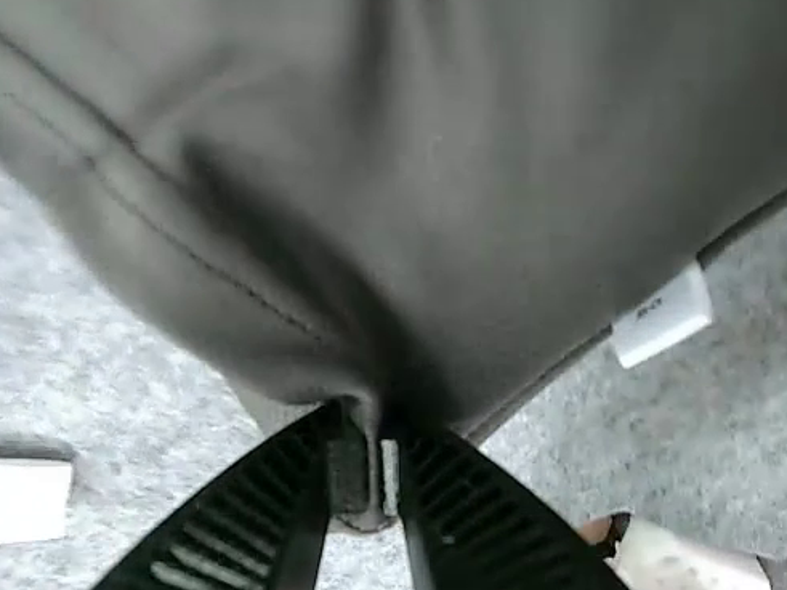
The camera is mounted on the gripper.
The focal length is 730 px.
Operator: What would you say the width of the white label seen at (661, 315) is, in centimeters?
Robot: Approximately 1.3 centimeters.
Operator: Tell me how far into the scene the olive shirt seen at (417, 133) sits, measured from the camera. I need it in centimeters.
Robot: Approximately 15.1 centimeters.
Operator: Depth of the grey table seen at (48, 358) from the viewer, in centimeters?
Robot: Approximately 17.2 centimeters.
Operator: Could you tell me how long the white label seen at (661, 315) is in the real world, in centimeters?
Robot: Approximately 2.6 centimeters.
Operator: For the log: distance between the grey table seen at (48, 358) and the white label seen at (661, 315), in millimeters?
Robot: Approximately 147 millimeters.
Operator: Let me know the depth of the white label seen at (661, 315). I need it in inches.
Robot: Approximately 7.0 inches.
